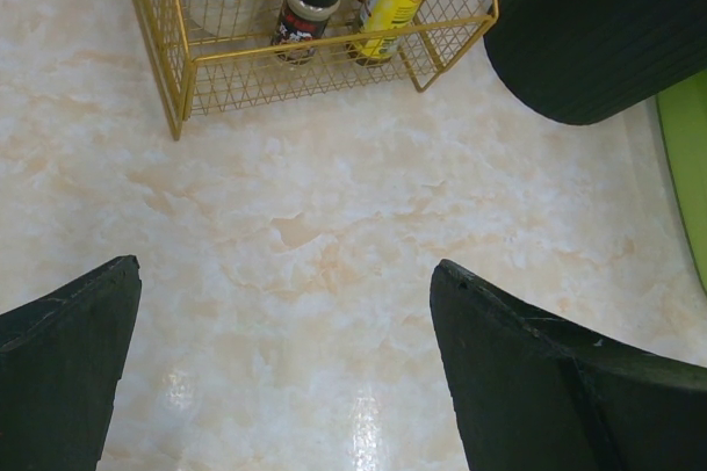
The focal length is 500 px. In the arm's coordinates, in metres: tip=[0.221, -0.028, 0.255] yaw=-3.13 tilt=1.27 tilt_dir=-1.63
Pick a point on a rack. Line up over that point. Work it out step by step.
Rack: pixel (225, 73)
Where the gripper would land: (202, 358)
Error right in the image ~ 0.005 m
Error up in the image ~ 0.251 m
Image right, in the arm's axes = (cos(yaw), sin(yaw)) = (cos(-3.13), sin(-3.13)) = (-1.000, -0.012)
Image up, in the arm's axes = (-sin(yaw), cos(yaw)) = (0.012, -1.000)
Move = error right * image right + error up * image up = 0.005 * (-1.000, -0.012) + 0.251 * (0.012, -1.000) = (-0.002, -0.251) m
New position = tip + move = (0.221, -0.028) + (-0.002, -0.251) = (0.219, -0.279) m
Length of the move = sqrt((-0.002)**2 + (-0.251)**2) = 0.251 m
Lined up to begin with (within 0.02 m)? 0.251 >= 0.02, so no
